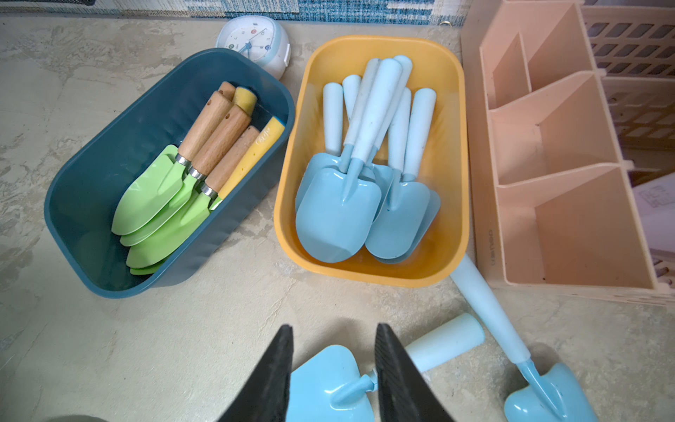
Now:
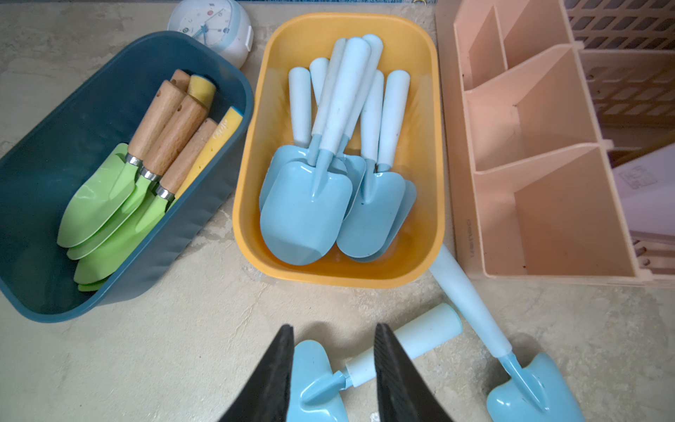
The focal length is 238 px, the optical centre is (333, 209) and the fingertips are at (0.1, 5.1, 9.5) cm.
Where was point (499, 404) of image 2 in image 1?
[517, 410]
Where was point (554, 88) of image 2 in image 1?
[576, 110]
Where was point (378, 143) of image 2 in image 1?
[405, 154]
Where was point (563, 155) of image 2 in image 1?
[584, 173]
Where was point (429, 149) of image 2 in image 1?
[453, 162]
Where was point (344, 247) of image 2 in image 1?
[372, 248]
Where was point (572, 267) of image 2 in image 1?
[592, 279]
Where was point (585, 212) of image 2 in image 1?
[605, 228]
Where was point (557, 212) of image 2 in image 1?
[577, 227]
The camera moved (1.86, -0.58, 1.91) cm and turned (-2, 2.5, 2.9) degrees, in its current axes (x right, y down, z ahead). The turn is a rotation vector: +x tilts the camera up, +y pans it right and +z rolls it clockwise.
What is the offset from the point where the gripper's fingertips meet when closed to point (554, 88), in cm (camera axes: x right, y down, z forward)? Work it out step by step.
In image 1: (576, 110)
Lens distortion: small
With the camera's turn undone = (576, 110) rotated by (2, -2.5, -2.9) degrees = (554, 93)
Shift in y = 93 − 88 = 5 px, too small to triangulate
Depth ≈ 19.9 cm
Right of the camera ≈ 18.6 cm
Down from the camera ≈ -9.5 cm
From the fingertips = (right, down, depth) − fingertips = (18.6, -9.5, 19.9) − (0.1, 5.1, 9.5) = (18.5, -14.6, 10.4) cm
Is that point where the fingertips would close? no
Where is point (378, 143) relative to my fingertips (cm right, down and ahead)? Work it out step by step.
In image 1: (405, 154)
Lens distortion: small
With the camera's turn undone = (405, 154) rotated by (2, -2.5, -2.9) degrees = (391, 143)
Shift in x = 391 − 378 = 13 px
Pixels from centre = 391 − 333 = 58 px
Depth = (focal length × move right − pixels from centre × move ahead) / shift = (238 × 1.86 − 58 × 1.91) / 13 = (442.68 − 110.78) / 13 = 331.9 / 13 = 25.5 cm
Right of the camera ≈ 4.9 cm
Down from the camera ≈ -6.6 cm
From the fingertips = (right, down, depth) − fingertips = (4.9, -6.6, 25.5) − (0.1, 5.1, 9.5) = (4.8, -11.7, 16.0) cm
Is that point where the fingertips would close? no
